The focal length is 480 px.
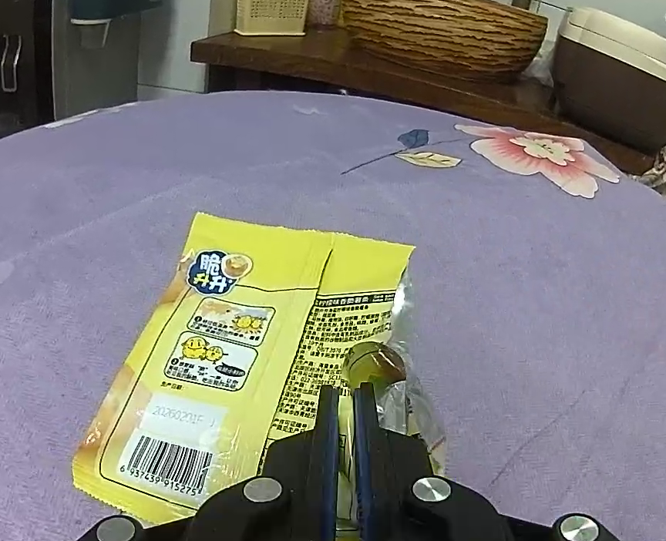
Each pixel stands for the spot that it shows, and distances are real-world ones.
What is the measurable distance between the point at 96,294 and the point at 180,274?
0.050m

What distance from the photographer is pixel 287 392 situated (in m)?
0.133

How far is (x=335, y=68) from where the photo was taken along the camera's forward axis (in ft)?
2.252

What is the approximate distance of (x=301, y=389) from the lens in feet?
0.435

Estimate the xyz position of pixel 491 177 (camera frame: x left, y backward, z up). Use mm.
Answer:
(-118, -337, 70)

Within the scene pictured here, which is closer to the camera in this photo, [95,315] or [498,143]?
[95,315]

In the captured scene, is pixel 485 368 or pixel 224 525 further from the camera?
pixel 485 368

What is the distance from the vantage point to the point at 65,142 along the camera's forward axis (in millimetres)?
296

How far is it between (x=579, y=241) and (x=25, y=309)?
330 mm

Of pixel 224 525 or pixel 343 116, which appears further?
pixel 343 116

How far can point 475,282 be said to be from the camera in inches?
9.62

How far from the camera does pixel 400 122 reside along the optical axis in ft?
1.371

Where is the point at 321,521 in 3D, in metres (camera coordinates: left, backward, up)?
(0.002, -0.071, -0.042)

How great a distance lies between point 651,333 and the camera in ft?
0.770

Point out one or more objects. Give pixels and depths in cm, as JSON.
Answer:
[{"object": "purple flower cloth", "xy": [615, 301], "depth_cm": 25.2}, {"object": "flat yellow plastic snack bag", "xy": [221, 361], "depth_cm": 14.4}]

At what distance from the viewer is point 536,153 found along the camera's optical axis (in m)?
0.388

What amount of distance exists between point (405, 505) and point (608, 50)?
683 millimetres

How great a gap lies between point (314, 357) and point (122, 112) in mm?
311
